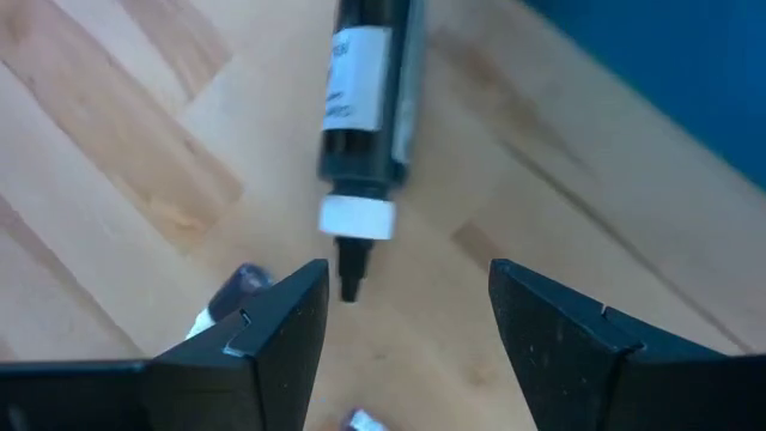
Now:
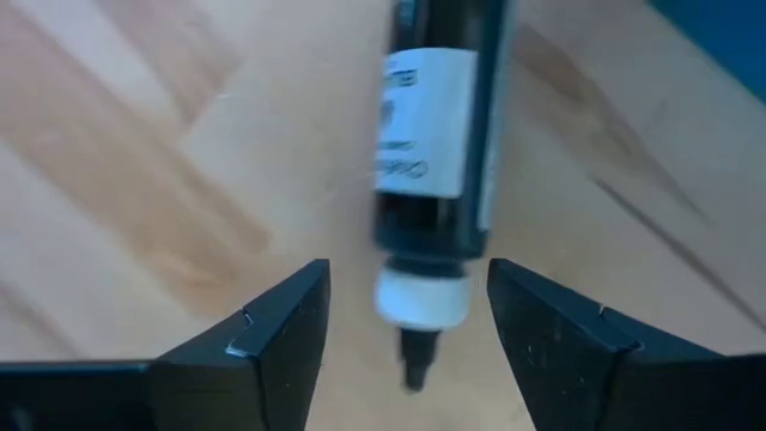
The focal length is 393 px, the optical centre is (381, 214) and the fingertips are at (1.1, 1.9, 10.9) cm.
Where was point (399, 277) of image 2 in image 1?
[335, 196]
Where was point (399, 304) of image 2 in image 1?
[336, 219]
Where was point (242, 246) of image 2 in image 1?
[222, 196]
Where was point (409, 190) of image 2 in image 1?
[340, 126]
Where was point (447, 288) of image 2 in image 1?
[373, 205]
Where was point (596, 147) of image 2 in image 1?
[501, 117]
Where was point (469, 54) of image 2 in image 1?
[385, 29]
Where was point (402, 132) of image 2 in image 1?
[337, 86]
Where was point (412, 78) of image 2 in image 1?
[345, 48]
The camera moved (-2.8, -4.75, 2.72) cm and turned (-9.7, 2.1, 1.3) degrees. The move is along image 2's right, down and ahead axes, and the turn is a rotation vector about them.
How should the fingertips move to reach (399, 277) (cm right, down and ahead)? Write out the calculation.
In image 1: (335, 196)
Lens distortion: small
Without the rotation = (335, 196) rotated by (9.7, -2.1, -1.3) degrees = (318, 129)
Disparity in y = 129 − 277 = -148 px
Pixels from centre = 129 − 214 = -85 px
Depth = (focal length × move down − pixels from centre × move ahead) / disparity = (393 × (-4.75) − (-85) × 2.72) / (-148) = (-1866.75 − (-231.2)) / (-148) = -1635.55 / (-148) = 11.1 cm
Right of the camera = (x − centre x) × depth / focal length = (399 − 381) × 11.1 / 393 = 0.5 cm
Down from the camera = (y − centre y) × depth / focal length = (277 − 214) × 11.1 / 393 = 1.8 cm
Offset = (right, down, depth) − fingertips = (0.5, 1.8, 11.1) − (1.1, 1.9, 10.9) = (-0.6, -0.1, 0.2) cm
Between the fingers? yes
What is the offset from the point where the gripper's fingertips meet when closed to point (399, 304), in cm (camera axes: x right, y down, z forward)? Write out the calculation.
In image 1: (336, 219)
Lens distortion: small
Without the rotation = (336, 219) rotated by (9.7, -2.1, -1.3) degrees = (320, 153)
Disparity in y = 153 − 304 = -151 px
Pixels from centre = 153 − 214 = -61 px
Depth = (focal length × move down − pixels from centre × move ahead) / disparity = (393 × (-4.75) − (-61) × 2.72) / (-151) = (-1866.75 − (-165.92)) / (-151) = -1700.83 / (-151) = 11.3 cm
Right of the camera = (x − centre x) × depth / focal length = (399 − 381) × 11.3 / 393 = 0.5 cm
Down from the camera = (y − centre y) × depth / focal length = (304 − 214) × 11.3 / 393 = 2.6 cm
Offset = (right, down, depth) − fingertips = (0.5, 2.6, 11.3) − (1.1, 1.9, 10.9) = (-0.6, 0.7, 0.4) cm
Between the fingers? yes
